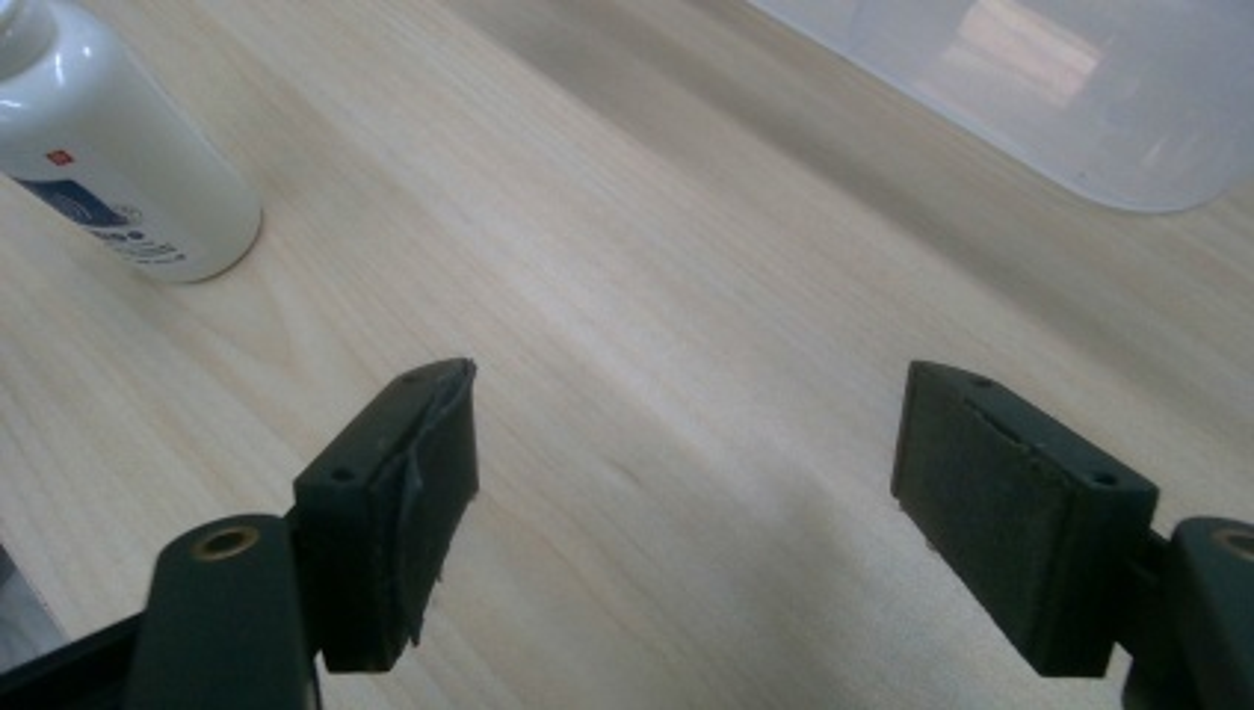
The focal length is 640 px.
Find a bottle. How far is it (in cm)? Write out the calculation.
Position in the image: (110, 146)
Edges: (42, 198), (163, 93)
Size in pixels = √((163 - 42)² + (198 - 93)²) = 160 px
Real size ≈ 2.8 cm
Depth = focal length × real size / size in pixels = 640 × 2.8 / 160 = 11.2 cm
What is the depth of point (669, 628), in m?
0.119
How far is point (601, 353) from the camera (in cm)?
14.0
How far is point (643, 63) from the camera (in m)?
0.170
